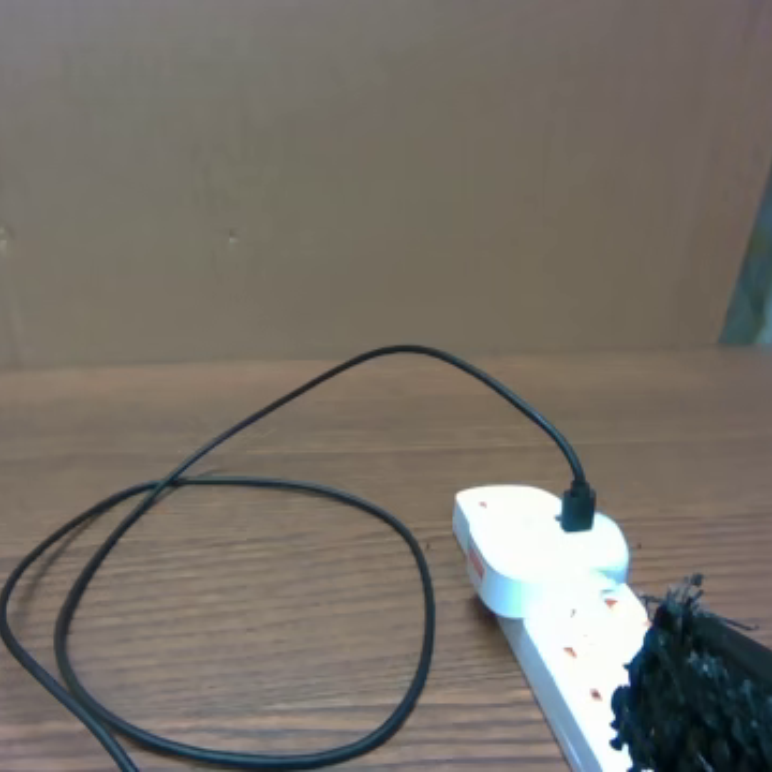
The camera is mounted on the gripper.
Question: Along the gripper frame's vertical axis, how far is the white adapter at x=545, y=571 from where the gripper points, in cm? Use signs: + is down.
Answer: 13.2

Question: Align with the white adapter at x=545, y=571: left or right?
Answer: right

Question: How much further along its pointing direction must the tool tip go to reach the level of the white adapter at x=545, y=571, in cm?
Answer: 17.3

